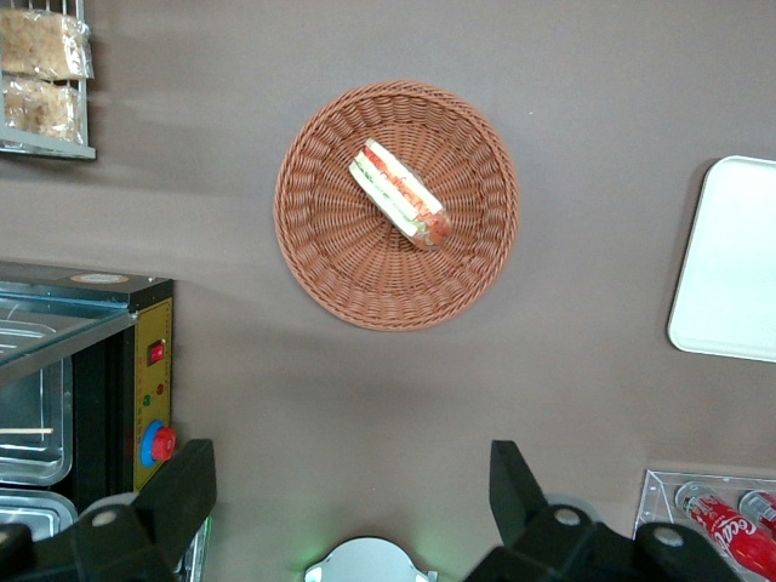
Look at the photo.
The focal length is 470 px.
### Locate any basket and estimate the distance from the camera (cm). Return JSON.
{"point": [315, 268], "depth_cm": 59.5}

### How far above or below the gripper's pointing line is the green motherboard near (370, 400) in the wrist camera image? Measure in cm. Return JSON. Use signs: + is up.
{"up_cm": null}

